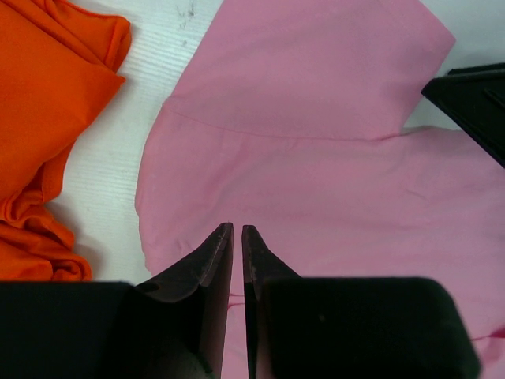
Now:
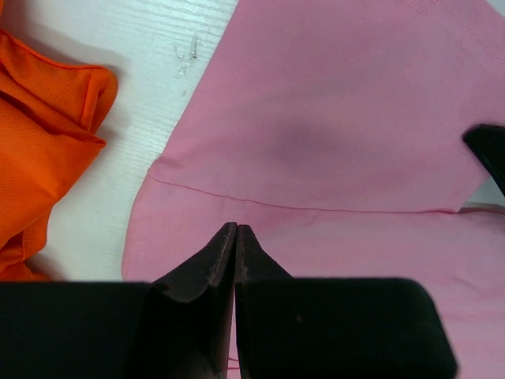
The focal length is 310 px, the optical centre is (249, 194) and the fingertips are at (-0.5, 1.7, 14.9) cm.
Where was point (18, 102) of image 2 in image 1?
[61, 38]
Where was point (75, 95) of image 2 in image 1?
[103, 36]
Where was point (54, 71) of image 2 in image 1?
[88, 17]
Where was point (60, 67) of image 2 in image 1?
[93, 15]
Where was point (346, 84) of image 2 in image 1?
[311, 34]
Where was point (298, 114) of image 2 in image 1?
[278, 58]
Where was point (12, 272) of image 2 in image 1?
[34, 210]
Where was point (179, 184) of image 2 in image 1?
[187, 117]
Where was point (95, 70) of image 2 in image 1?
[119, 18]
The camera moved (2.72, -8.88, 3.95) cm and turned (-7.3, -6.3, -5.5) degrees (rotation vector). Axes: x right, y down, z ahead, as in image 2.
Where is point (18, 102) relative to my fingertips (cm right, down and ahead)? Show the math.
Same point in image 1: (61, 38)
Lens distortion: small
Without the rotation = (61, 38) rotated by (7.3, 6.3, 5.5) degrees = (110, -21)
Shift in y = -21 − 102 = -123 px
Pixels from centre = -21 − 194 = -215 px
Depth = (focal length × move down − pixels from centre × move ahead) / shift = (310 × (-8.88) − (-215) × 3.95) / (-123) = (-2752.8 − (-849.25)) / (-123) = -1903.55 / (-123) = 15.5 cm
Right of the camera ≈ -11.8 cm
Down from the camera ≈ -4.7 cm
Offset = (right, down, depth) − fingertips = (-11.8, -4.7, 15.5) − (-0.5, 1.7, 14.9) = (-11.3, -6.4, 0.6) cm
Would closing now pinch that exact spot? no
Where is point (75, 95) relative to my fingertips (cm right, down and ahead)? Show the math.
Same point in image 1: (103, 36)
Lens distortion: small
Without the rotation = (103, 36) rotated by (7.3, 6.3, 5.5) degrees = (151, -22)
Shift in y = -22 − 95 = -117 px
Pixels from centre = -22 − 194 = -216 px
Depth = (focal length × move down − pixels from centre × move ahead) / shift = (310 × (-8.88) − (-216) × 3.95) / (-117) = (-2752.8 − (-853.2)) / (-117) = -1899.6 / (-117) = 16.2 cm
Right of the camera ≈ -9.2 cm
Down from the camera ≈ -5.3 cm
Offset = (right, down, depth) − fingertips = (-9.2, -5.3, 16.2) − (-0.5, 1.7, 14.9) = (-8.7, -7.0, 1.3) cm
Would closing now pinch that exact spot? no
